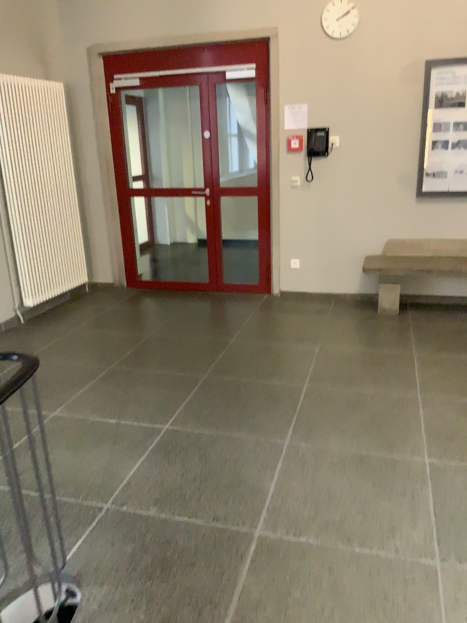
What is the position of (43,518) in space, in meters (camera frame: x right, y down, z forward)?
(-0.71, 0.80, 1.96)

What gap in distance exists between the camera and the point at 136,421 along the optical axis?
2.99 m

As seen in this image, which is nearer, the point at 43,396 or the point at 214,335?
the point at 43,396

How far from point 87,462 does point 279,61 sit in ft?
12.4

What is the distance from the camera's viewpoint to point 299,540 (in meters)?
2.05

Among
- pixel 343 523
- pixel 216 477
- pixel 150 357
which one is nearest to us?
pixel 343 523

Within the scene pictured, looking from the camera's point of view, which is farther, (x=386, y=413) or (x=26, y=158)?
(x=26, y=158)

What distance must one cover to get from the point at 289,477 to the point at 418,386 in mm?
1274

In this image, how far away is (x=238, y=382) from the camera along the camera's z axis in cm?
346

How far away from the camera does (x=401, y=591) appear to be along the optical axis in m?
1.81

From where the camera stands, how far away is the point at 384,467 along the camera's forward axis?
8.16 feet

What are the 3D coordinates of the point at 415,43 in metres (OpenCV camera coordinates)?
(1.53, -2.17, 4.32)

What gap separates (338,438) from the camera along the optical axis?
9.02 ft

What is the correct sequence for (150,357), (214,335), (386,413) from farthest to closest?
(214,335), (150,357), (386,413)

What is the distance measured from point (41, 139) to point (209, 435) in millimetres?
3457

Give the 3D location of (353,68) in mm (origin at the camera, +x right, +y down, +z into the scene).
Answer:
(1045, -2055, 4516)

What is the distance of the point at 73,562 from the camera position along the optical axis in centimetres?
199

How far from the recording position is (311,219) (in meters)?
4.98

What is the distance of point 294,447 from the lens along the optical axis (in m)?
2.68

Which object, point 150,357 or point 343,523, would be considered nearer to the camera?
point 343,523

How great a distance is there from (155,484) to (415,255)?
3.31m

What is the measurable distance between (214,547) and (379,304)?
9.97ft

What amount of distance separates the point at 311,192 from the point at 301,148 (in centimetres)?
41
